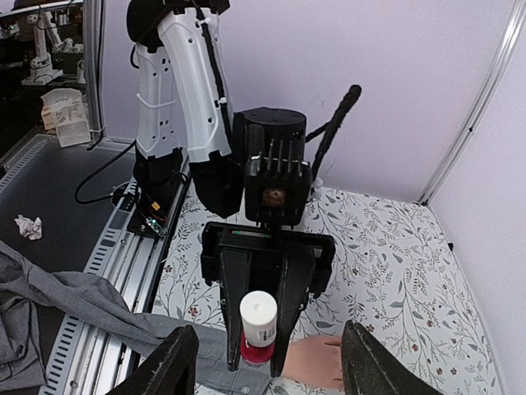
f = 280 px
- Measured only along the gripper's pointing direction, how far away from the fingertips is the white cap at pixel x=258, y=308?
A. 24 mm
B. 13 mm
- B
